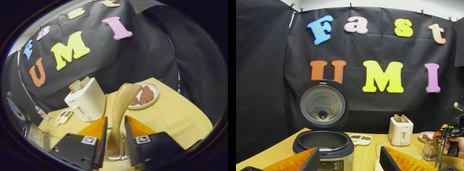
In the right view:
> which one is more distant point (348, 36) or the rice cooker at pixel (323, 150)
point (348, 36)
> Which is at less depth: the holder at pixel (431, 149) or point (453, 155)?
point (453, 155)
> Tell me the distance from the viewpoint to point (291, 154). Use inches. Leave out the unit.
19.8
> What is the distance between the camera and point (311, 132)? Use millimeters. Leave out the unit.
483
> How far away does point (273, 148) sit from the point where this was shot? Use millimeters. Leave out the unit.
528
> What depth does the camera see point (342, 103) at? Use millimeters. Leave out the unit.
530
